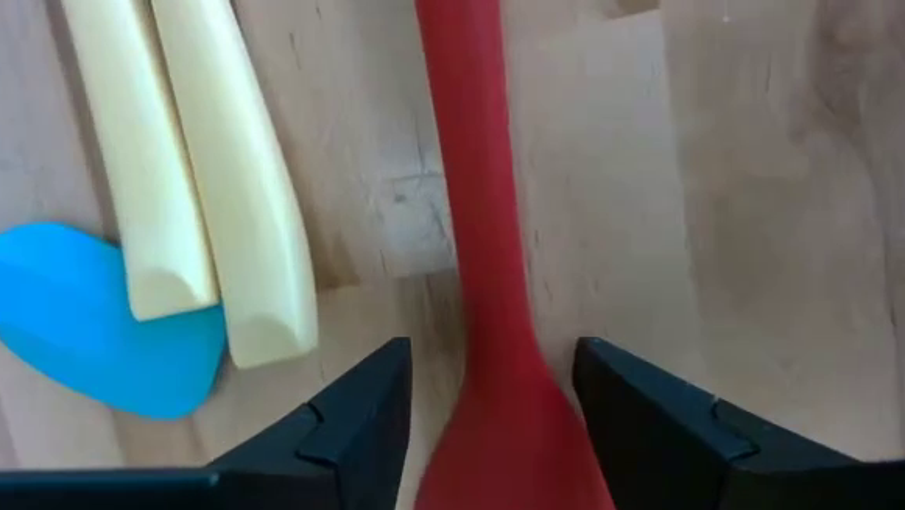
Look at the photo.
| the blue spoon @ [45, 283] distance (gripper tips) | 93 mm |
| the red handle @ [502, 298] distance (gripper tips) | 25 mm |
